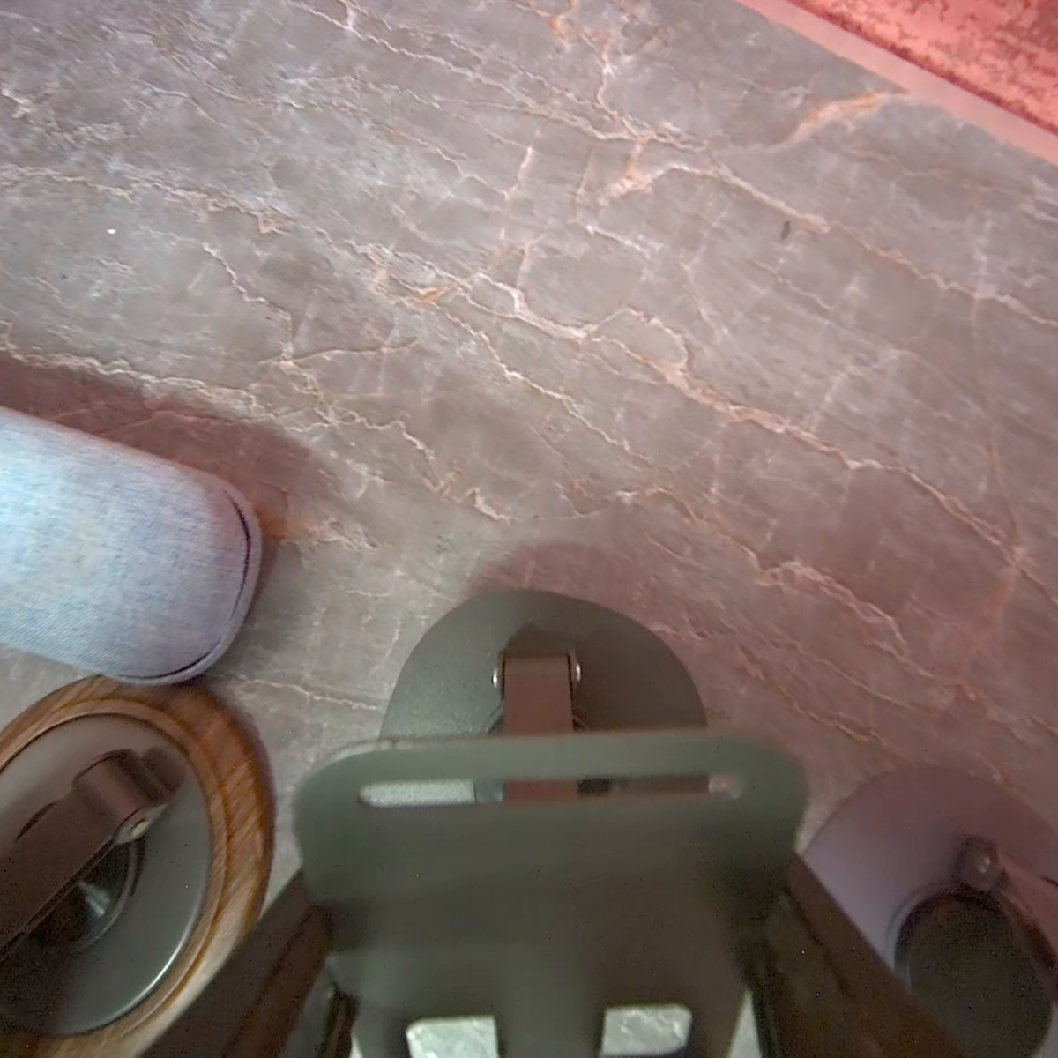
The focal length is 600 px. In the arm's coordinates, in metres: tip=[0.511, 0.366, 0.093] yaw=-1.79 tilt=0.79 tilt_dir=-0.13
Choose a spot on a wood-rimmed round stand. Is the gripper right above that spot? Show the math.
Wood-rimmed round stand: pixel (98, 852)
Going straight down, the gripper lands at: (534, 853)
Offset right in the image ≈ -0.111 m
Offset up in the image ≈ -0.008 m
Image right, in the arm's axes = (cos(yaw), sin(yaw)) = (cos(-1.79), sin(-1.79)) = (-0.217, -0.976)
Image up, in the arm's axes = (-sin(yaw), cos(yaw)) = (0.976, -0.217)
Move = offset right × image right + offset up × image up = -0.111 × (-0.217, -0.976) + (-0.008) × (0.976, -0.217) = (0.016, 0.110) m
Goal = tip + move = (0.511, 0.366) + (0.016, 0.110) = (0.527, 0.476) m
Length of the move = √(0.016² + 0.110²) = 0.111 m
Lined up (within 0.02 m)? 0.111 ≥ 0.02, so no
